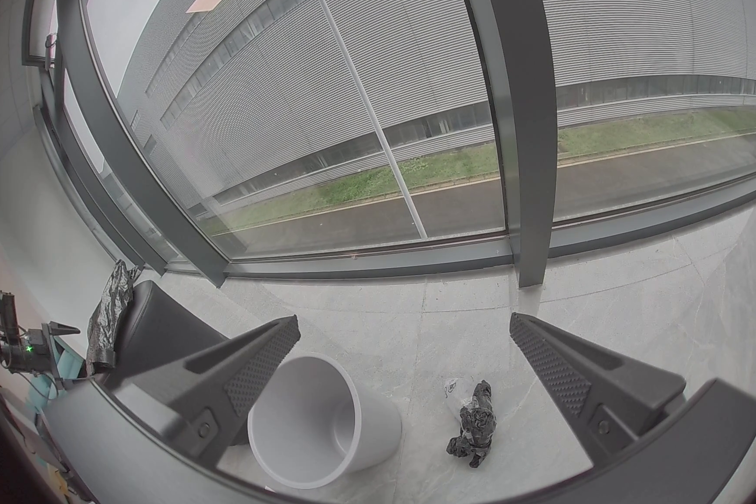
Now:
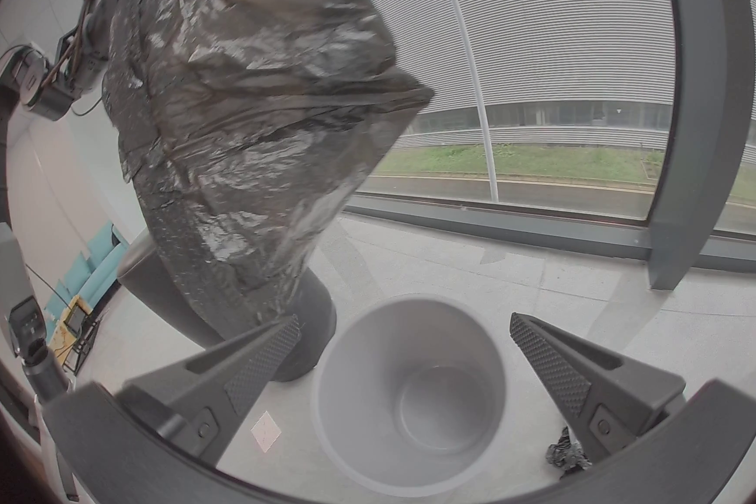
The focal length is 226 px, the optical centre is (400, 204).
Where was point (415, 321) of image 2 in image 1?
[306, 370]
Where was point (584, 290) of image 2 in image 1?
[460, 304]
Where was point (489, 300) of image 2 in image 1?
[384, 333]
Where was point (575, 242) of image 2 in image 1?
[445, 265]
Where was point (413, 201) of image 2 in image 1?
[314, 257]
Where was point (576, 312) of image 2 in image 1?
[455, 325]
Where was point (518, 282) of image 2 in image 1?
[405, 311]
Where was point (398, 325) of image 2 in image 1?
[297, 376]
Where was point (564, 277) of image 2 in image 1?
[442, 297]
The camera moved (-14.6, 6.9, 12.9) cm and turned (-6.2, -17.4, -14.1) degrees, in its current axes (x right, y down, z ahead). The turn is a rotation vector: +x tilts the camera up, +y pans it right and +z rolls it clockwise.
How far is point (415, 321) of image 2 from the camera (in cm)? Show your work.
Same point in image 1: (306, 370)
Lens distortion: too large to triangulate
Depth: about 29.6 cm
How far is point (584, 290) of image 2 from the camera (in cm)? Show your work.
Same point in image 1: (460, 304)
Lens distortion: too large to triangulate
Depth: about 39.6 cm
